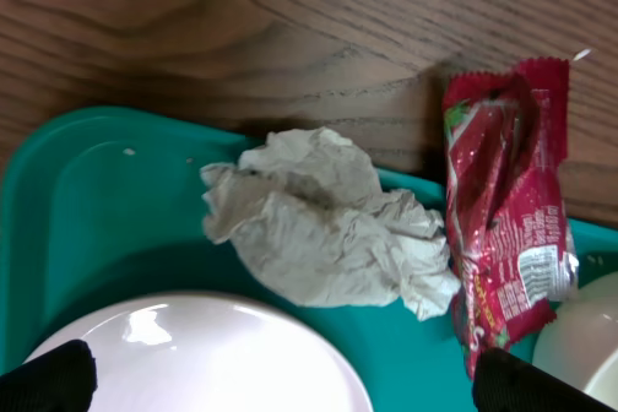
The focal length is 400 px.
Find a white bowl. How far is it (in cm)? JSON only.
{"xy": [607, 345], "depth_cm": 17.2}
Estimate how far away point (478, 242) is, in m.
0.16
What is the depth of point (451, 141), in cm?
15.7
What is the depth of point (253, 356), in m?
0.20
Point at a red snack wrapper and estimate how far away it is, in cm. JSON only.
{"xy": [503, 109], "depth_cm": 14.2}
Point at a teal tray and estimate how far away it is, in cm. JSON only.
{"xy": [103, 244], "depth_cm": 18.2}
